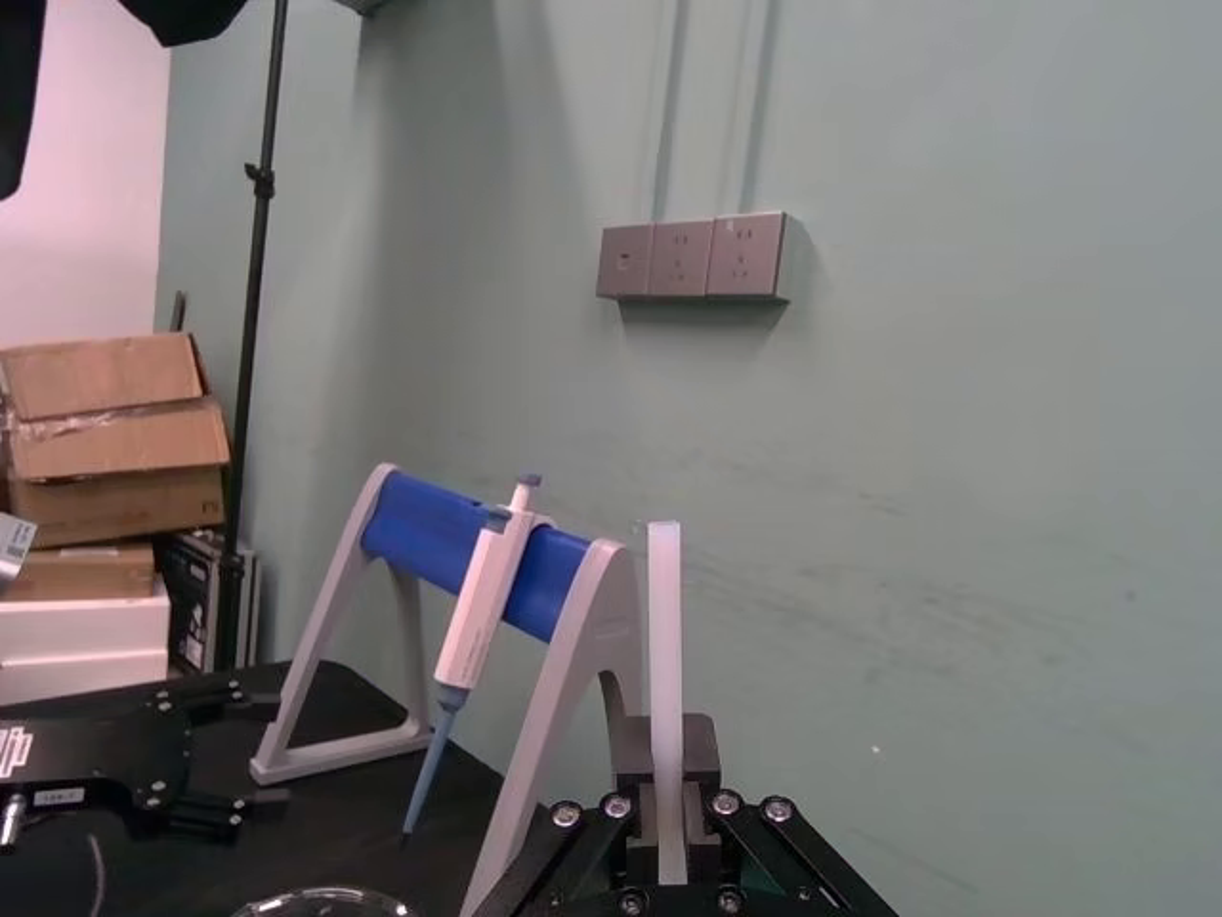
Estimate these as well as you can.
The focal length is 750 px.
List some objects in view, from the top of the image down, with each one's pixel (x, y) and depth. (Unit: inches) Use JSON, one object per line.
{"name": "grey wall socket", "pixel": [680, 253], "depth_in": 33.2}
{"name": "grey wall socket", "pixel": [747, 255], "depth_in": 30.9}
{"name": "grey wall socket", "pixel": [625, 256], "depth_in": 35.4}
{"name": "cardboard box", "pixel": [109, 440], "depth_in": 62.1}
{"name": "white pipette", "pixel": [493, 566], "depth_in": 19.1}
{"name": "cardboard box", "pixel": [125, 570], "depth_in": 62.1}
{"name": "white foam box", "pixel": [48, 648], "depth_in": 57.7}

